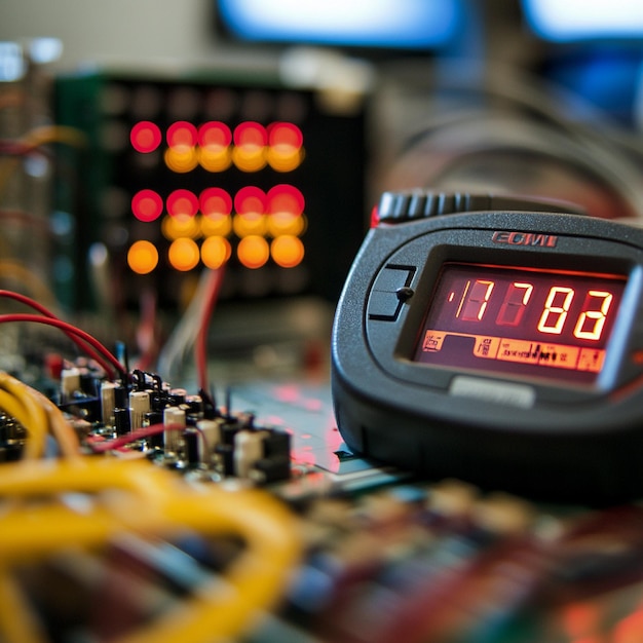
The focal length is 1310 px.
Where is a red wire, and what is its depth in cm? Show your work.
Pixel: (205, 324)
Edges: (199, 387), (217, 268)
Size in the image = √((217 - 199)² + (387 - 268)²) = 120 px
Physical size ≈ 4.2 cm
Distance from the camera = focal length × physical size / size in the image = 1310 × 4.2 / 120 = 45.9 cm
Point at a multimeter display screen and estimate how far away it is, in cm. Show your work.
Pixel: (521, 320)
Edges: (424, 323), (613, 320)
Size in the image = √((613 - 424)² + (323 - 320)²) = 189 px
Physical size ≈ 5.2 cm
Distance from the camera = focal length × physical size / size in the image = 1310 × 5.2 / 189 = 36.0 cm
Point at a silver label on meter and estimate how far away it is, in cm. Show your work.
Pixel: (493, 391)
Edges: (451, 384), (535, 399)
Size in the image = √((535 - 451)² + (399 - 384)²) = 85 px
Physical size ≈ 2.2 cm
Distance from the camera = focal length × physical size / size in the image = 1310 × 2.2 / 85 = 33.9 cm
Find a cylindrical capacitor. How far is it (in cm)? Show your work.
Pixel: (173, 433)
Edges: (172, 452), (175, 407)
Size in the image = √((175 - 172)² + (452 - 407)²) = 45 px
Physical size ≈ 1.2 cm
Distance from the camera = focal length × physical size / size in the image = 1310 × 1.2 / 45 = 34.9 cm
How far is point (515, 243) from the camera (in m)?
0.37
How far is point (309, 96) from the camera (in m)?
0.66
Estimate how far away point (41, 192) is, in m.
0.58
